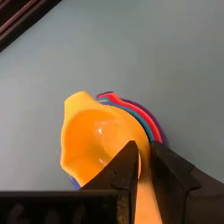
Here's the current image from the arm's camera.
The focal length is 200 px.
Is the pointing axis of your fingers within 0.016 m of the yellow cup near column 96, row 140?
No.

